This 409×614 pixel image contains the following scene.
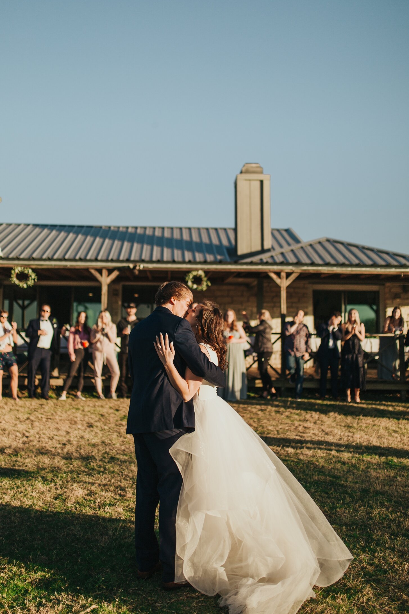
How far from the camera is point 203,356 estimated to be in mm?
2671

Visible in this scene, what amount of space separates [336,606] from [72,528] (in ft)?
6.36

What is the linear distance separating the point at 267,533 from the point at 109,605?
3.02 feet

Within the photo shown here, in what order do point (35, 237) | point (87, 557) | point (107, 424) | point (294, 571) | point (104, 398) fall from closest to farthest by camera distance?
point (294, 571)
point (87, 557)
point (107, 424)
point (104, 398)
point (35, 237)

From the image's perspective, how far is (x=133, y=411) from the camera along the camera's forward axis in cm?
268

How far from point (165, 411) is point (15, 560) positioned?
1461 millimetres

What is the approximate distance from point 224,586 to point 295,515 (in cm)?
54

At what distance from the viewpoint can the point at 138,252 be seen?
11.1 m

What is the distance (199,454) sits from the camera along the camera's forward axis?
2.62 meters

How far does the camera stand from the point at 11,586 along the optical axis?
269 centimetres

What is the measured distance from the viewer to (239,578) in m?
2.60

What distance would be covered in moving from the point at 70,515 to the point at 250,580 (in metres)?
1.77

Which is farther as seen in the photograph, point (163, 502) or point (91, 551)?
point (91, 551)

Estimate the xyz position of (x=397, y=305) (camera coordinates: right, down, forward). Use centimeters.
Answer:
(544, -3, 1324)

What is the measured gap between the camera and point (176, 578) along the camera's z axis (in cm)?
257

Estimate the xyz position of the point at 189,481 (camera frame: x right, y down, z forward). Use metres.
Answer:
(-0.08, 0.96, 2.60)

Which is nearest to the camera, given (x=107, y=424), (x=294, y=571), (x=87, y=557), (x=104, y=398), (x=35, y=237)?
(x=294, y=571)

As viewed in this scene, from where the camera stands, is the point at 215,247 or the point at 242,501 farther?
the point at 215,247

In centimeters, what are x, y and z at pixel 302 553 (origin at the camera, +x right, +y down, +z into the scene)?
(54, 134, 257)

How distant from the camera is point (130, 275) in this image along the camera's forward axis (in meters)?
12.2

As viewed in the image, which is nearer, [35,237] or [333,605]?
[333,605]

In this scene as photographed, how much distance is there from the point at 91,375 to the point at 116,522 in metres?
7.52

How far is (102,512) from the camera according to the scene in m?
3.77
